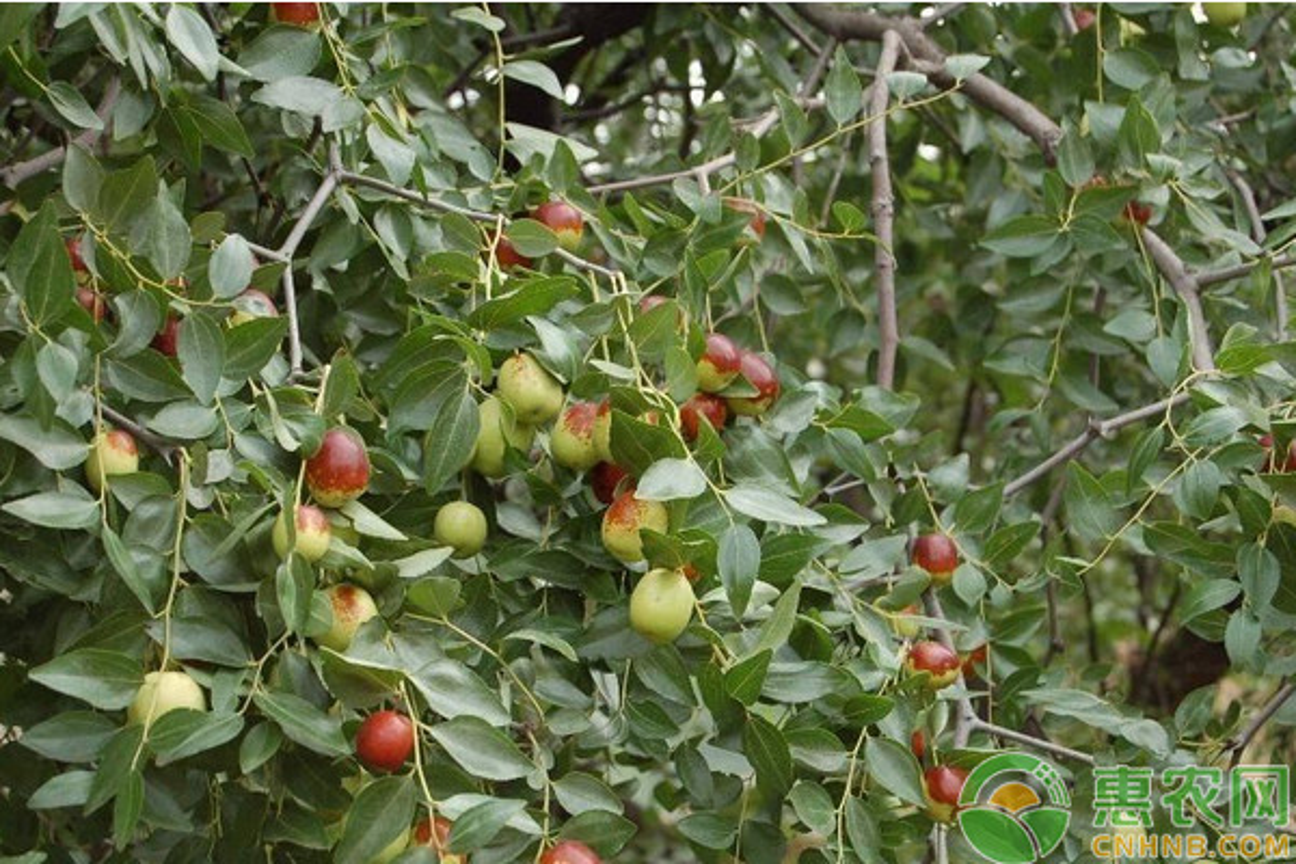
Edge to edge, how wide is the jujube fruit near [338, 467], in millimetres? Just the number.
24
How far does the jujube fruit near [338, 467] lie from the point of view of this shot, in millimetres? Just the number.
1013
